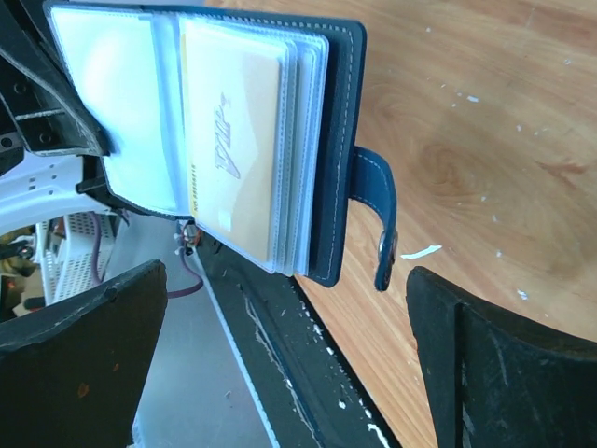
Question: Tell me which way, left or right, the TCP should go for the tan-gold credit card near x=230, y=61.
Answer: left

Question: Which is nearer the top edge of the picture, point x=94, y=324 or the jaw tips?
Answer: the jaw tips

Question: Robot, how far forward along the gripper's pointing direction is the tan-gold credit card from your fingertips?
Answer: 5 centimeters

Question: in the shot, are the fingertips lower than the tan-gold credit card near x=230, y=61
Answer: yes

